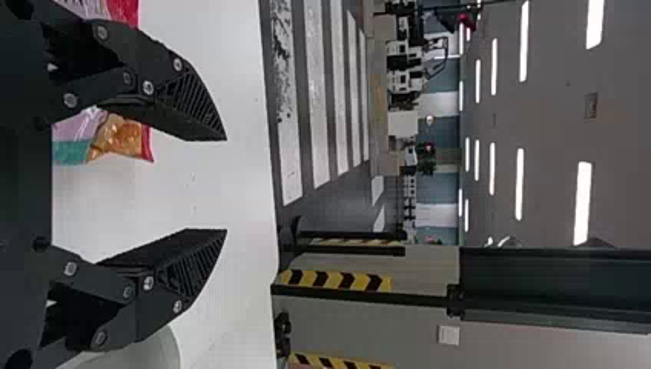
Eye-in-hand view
Looking at this photo, what's the depth of pixel (367, 109)?
(A) 13.10 metres
(B) 6.33 metres
(C) 4.40 metres
(D) 9.11 metres
Answer: (B) 6.33 metres
Which is nearer to us in this shot, pixel (515, 169) or pixel (547, 202)?
(A) pixel (547, 202)
(B) pixel (515, 169)
Answer: (A) pixel (547, 202)
What's the depth of pixel (512, 262) in this frame?
(A) 2.41 metres
(B) 4.14 metres
(C) 1.40 metres
Answer: (C) 1.40 metres
From the camera, how far is pixel (465, 232)?
(A) 19.07 metres
(B) 8.08 metres
(C) 12.41 metres
(D) 5.26 metres
Answer: (C) 12.41 metres
what's the real distance pixel (367, 109) to pixel (512, 262)
(A) 9.05 metres
(B) 3.01 metres
(C) 5.22 metres
Answer: (C) 5.22 metres
From the viewpoint of this shot, is pixel (295, 196) under 4 metres away?
(A) Yes
(B) No
Answer: (A) Yes
Work out how far pixel (281, 177) is from pixel (515, 169).
(A) 2.59 metres
(B) 5.27 metres
Answer: (B) 5.27 metres
From the viewpoint of this shot, is pixel (281, 177) under 1.7 metres away?
(A) No
(B) Yes
Answer: (A) No
